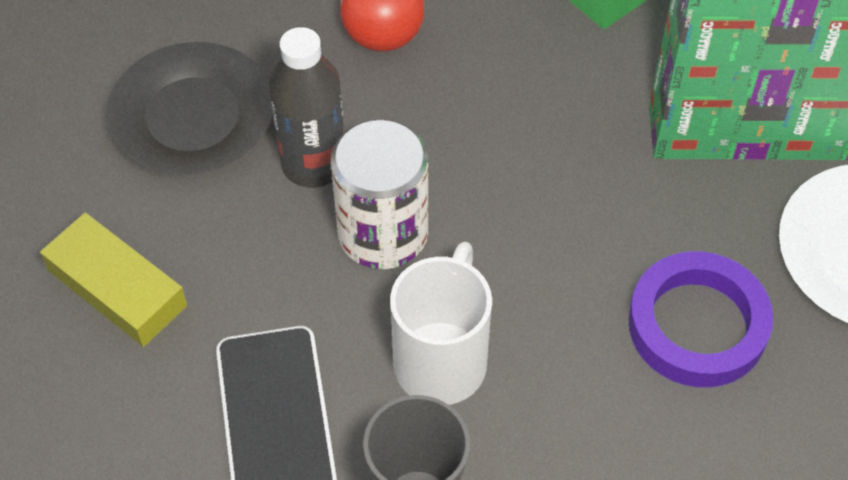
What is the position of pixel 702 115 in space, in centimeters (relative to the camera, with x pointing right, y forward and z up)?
(22.7, 118.0, 10.2)

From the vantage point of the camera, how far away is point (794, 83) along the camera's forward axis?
114.4cm

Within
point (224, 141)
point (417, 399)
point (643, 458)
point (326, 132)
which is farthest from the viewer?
point (224, 141)

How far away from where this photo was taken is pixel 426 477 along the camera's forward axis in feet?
3.516

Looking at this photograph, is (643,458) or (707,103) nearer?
(643,458)

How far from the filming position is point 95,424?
1100mm

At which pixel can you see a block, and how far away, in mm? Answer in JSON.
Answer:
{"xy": [114, 279], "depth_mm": 1135}

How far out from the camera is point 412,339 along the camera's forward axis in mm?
1033

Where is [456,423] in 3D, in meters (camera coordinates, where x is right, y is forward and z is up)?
(0.022, 0.993, -0.126)

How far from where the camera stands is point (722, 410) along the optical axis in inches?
43.51

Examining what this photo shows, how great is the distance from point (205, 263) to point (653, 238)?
36.7 cm

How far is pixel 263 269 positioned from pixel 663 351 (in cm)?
32.6

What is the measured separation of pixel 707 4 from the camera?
106.7 cm

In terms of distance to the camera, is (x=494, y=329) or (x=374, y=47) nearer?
(x=494, y=329)

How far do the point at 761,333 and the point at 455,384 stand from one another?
241 millimetres

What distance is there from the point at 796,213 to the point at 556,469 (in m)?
0.300

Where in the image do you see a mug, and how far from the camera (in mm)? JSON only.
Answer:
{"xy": [441, 315], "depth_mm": 1131}

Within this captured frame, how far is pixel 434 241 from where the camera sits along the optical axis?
118.8cm

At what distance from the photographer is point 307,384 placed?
3.637 feet
